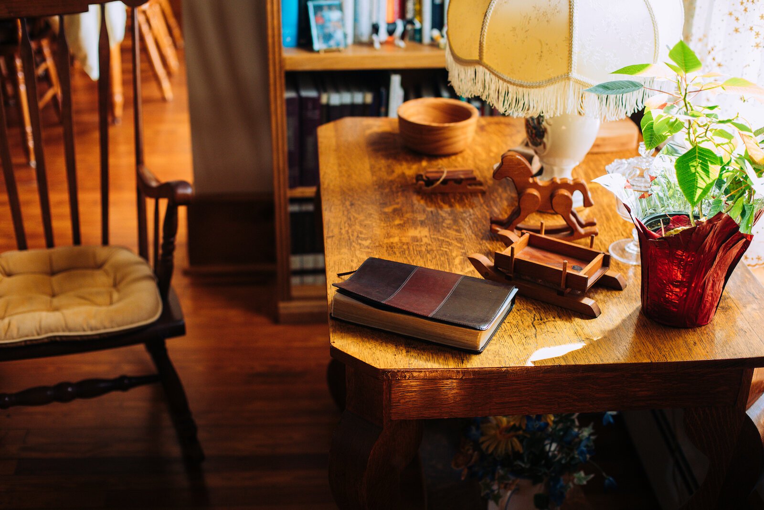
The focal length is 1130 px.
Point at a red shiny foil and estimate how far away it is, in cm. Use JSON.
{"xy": [688, 269], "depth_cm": 145.1}
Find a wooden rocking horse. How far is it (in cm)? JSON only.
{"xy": [542, 197], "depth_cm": 169.9}
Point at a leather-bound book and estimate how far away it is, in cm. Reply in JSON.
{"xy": [423, 303], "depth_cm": 148.4}
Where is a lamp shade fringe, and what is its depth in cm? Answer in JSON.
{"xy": [540, 94], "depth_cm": 161.6}
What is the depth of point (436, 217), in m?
1.77
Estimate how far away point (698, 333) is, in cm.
149.0
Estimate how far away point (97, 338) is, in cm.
184.4
